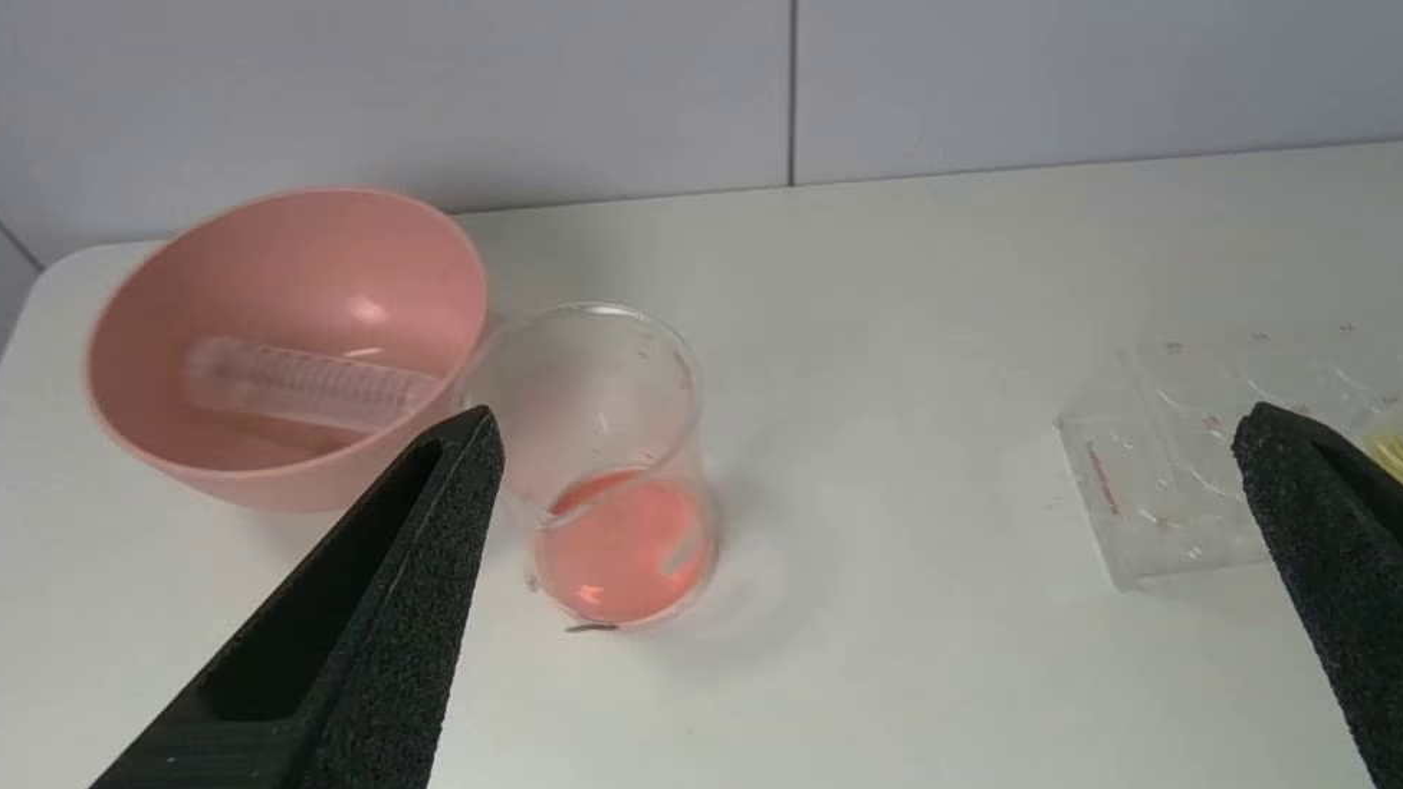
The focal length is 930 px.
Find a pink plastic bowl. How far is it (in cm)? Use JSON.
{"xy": [328, 270], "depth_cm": 41.6}
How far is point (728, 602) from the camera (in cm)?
38.3
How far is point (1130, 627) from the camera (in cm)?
37.8
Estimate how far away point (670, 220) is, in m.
0.50
